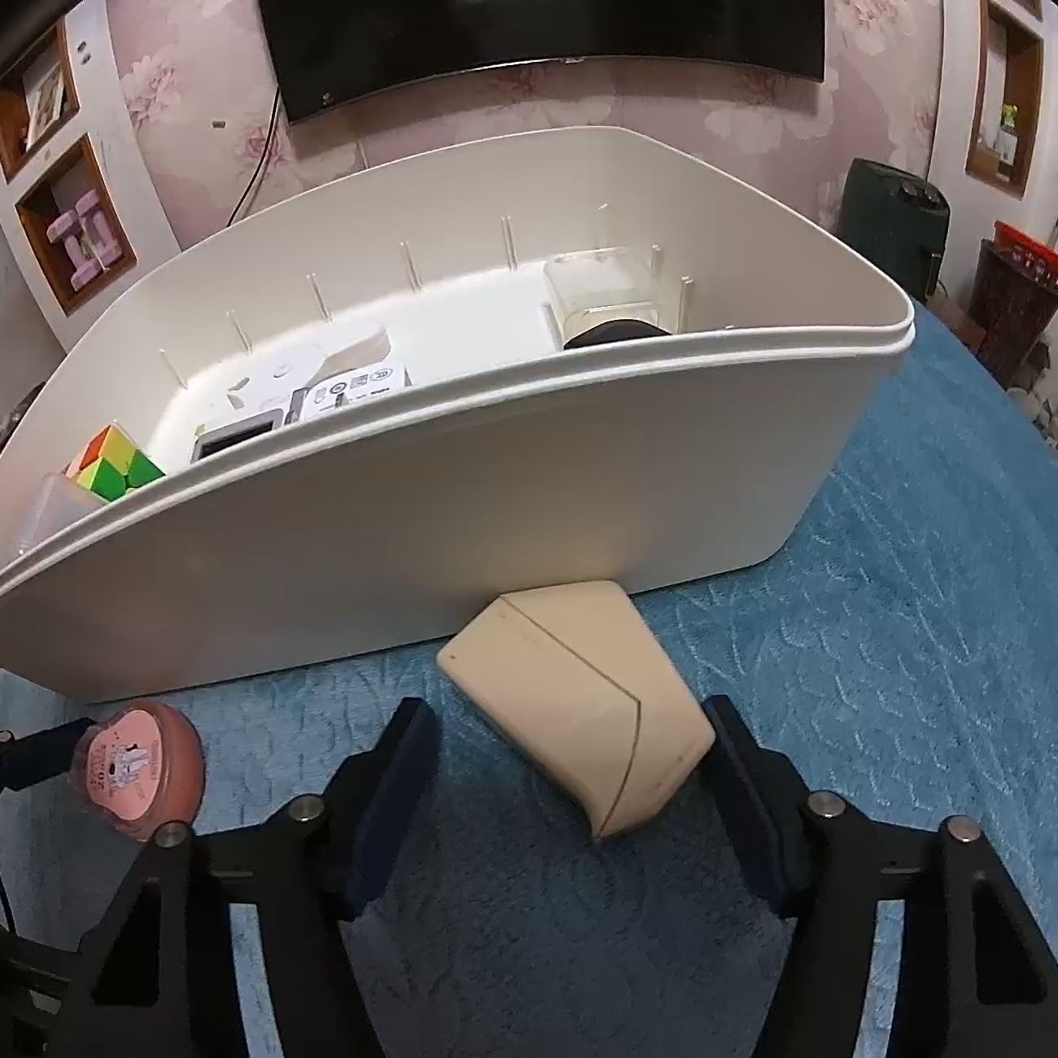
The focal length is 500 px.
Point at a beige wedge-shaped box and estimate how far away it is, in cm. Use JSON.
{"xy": [583, 699], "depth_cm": 10.1}
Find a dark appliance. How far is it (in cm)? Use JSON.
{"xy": [894, 219], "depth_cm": 65.6}
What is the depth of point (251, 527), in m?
0.078
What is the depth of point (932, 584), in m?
0.131
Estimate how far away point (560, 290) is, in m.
0.230
